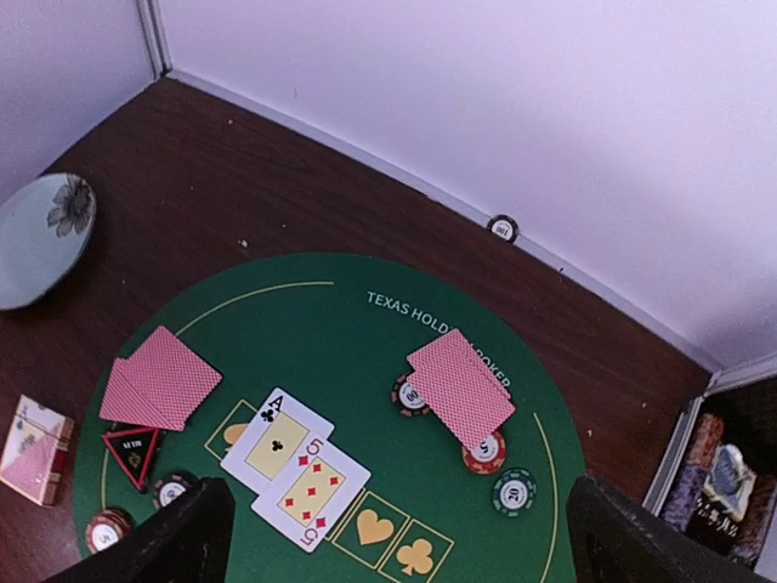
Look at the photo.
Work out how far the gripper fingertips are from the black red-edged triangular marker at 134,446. about 313mm
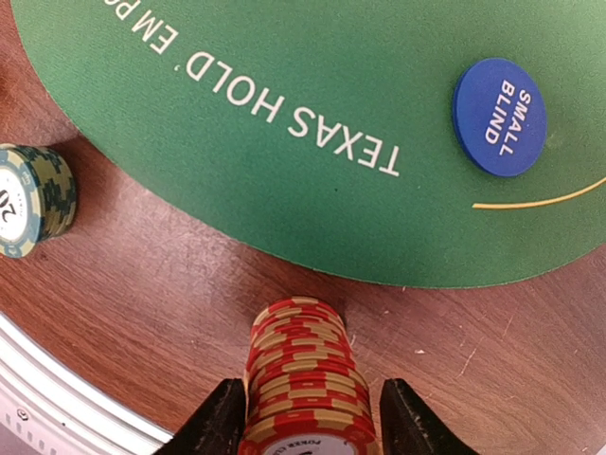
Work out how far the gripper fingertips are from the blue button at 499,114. about 124mm
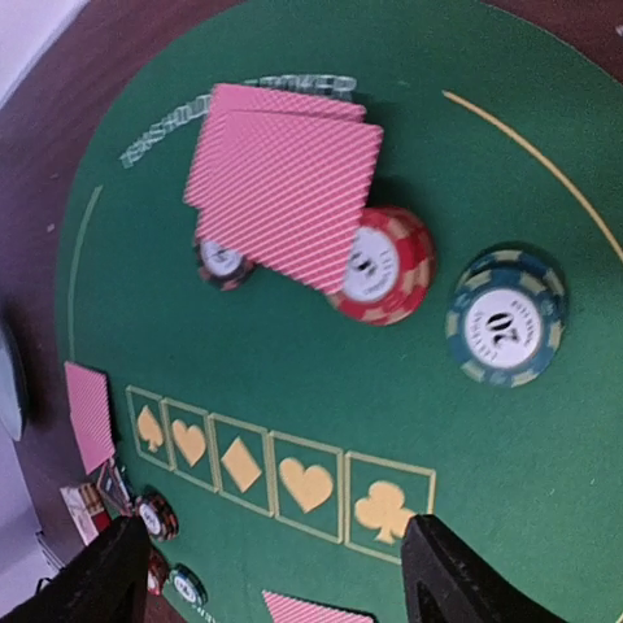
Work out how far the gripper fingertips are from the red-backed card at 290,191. about 133mm
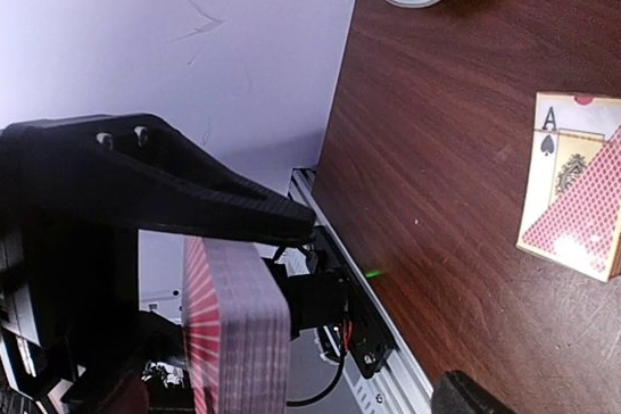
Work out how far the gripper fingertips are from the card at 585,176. about 177mm
